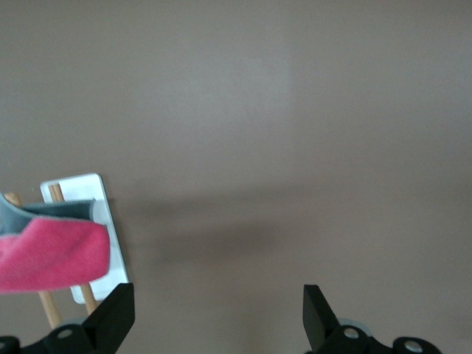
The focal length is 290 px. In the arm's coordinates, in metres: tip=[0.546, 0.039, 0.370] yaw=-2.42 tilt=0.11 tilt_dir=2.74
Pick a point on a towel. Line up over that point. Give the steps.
Towel: at (51, 254)
Going straight down, the gripper lands at: (223, 177)
Offset right in the picture ≈ -0.240 m
Offset up in the picture ≈ -0.078 m
Picture right, in the arm's axes = (cos(yaw), sin(yaw)) = (cos(-2.42), sin(-2.42)) = (-0.751, -0.661)
Picture up, in the arm's axes = (-sin(yaw), cos(yaw)) = (0.661, -0.751)
Move = offset right × picture right + offset up × picture up = -0.240 × (-0.751, -0.661) + (-0.078) × (0.661, -0.751) = (0.129, 0.217) m
Target = tip + move = (0.546, 0.039) + (0.129, 0.217) = (0.675, 0.256) m
Distance to move = √(0.129² + 0.217²) = 0.252 m
Lined up already (within 0.02 m)? 0.252 ≥ 0.02, so no
